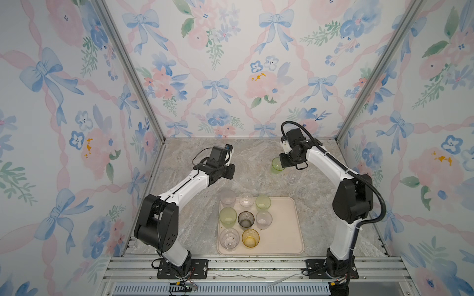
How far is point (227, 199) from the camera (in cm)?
94.5
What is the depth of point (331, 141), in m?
1.246
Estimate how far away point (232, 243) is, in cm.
81.5
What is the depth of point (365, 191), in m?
0.523
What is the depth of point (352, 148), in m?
1.146
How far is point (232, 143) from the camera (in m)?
1.224
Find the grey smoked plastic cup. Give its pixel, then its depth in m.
(246, 219), 0.878 m
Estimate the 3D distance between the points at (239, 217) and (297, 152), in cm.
37.9
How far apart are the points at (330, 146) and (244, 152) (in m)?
0.574
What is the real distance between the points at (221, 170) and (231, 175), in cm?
8.0
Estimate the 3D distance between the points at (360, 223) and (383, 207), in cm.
13.2
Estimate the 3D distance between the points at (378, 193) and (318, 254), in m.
0.468
